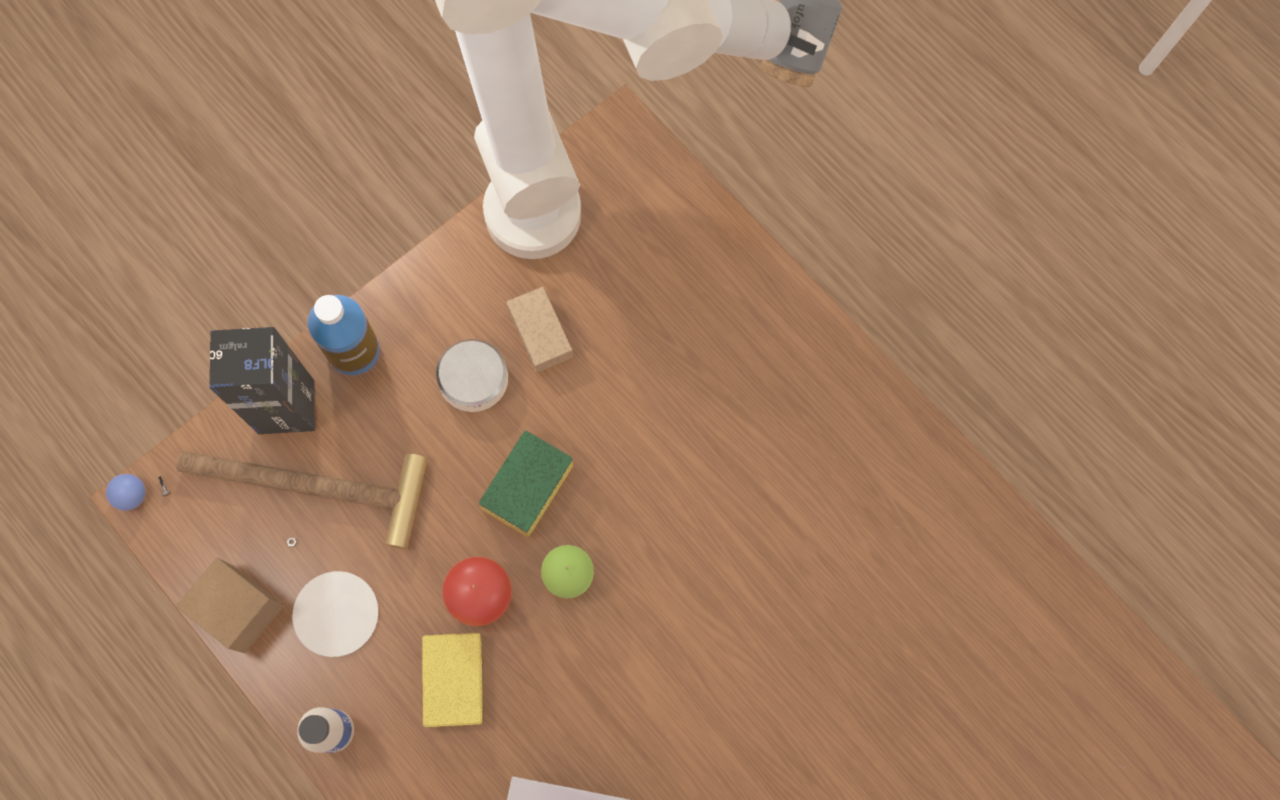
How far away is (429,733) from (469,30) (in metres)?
0.790

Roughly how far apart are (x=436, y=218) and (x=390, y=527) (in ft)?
3.110

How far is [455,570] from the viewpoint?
143.4 centimetres

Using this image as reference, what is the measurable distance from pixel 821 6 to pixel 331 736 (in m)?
0.955

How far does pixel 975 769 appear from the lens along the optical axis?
1453 mm

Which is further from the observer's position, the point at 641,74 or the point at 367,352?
the point at 367,352

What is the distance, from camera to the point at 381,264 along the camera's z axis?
7.448ft

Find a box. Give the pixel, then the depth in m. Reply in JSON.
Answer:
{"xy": [539, 329], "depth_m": 1.545}

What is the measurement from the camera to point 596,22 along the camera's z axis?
1179mm

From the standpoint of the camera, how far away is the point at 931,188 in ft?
7.700

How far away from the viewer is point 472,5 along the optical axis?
105.2cm

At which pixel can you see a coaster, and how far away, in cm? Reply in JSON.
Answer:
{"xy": [335, 614], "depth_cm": 147.2}

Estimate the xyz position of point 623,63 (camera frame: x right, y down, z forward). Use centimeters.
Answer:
(-3.1, -63.7, 239.5)

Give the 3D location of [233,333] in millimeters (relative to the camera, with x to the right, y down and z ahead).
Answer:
(-434, -71, 1350)

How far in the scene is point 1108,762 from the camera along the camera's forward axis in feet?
4.792

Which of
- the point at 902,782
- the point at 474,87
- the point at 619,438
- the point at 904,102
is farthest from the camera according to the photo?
the point at 904,102

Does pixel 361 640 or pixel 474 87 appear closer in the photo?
pixel 474 87

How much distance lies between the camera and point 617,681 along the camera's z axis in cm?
146.6

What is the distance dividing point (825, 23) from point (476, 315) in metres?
0.544
